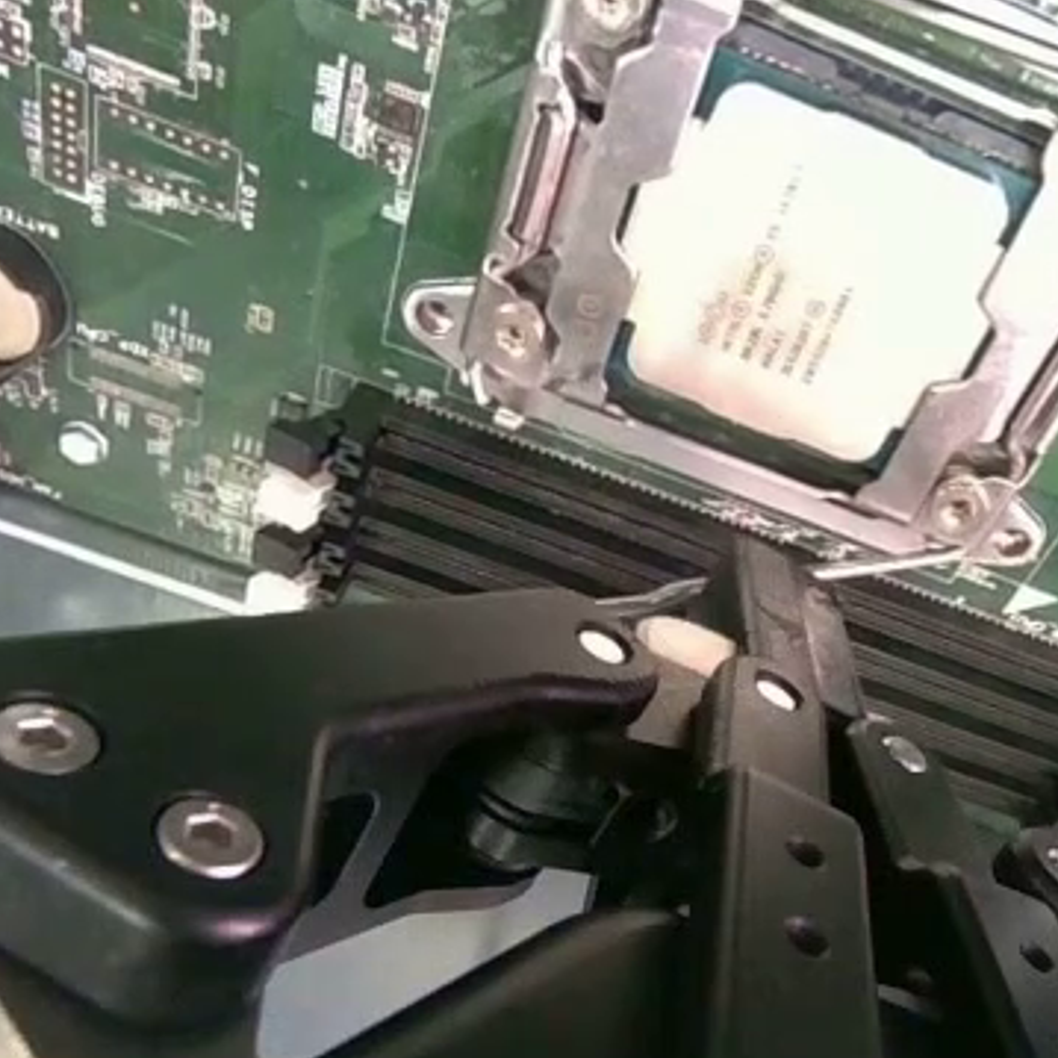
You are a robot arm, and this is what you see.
distance from camera to the small flat square silver-topped cpu @ (832,251): 0.150m
width (the small flat square silver-topped cpu @ (832,251)): 0.049m
the green motherboard @ (134,145) range from camera: 0.161m
